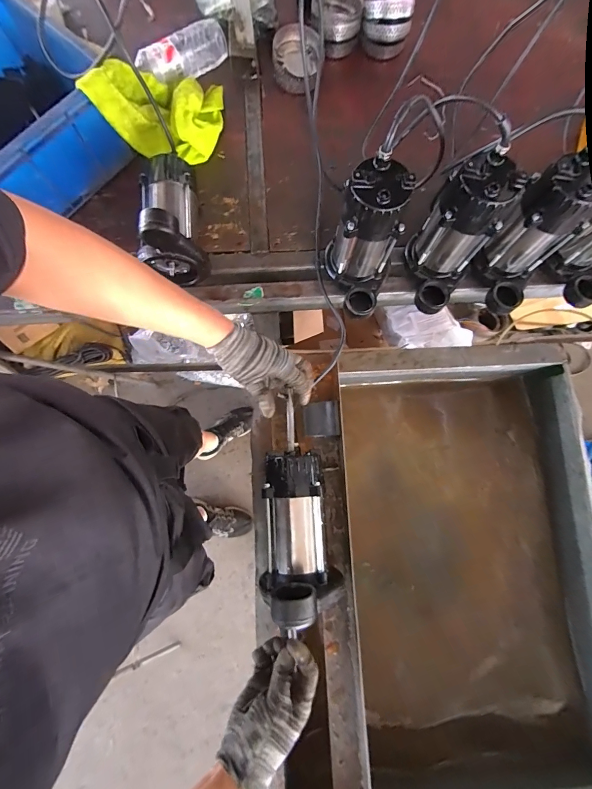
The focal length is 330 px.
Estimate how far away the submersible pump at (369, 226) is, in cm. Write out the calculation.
Endpoints: (392, 158), (346, 309)
Actual span ≈ 25.1 cm
Span in pixels = √((392 - 346)² + (309 - 158)²) = 158 px
Depth = focal length · actual span / span in pixels = 330 · 25.1 / 158 = 52.4 cm
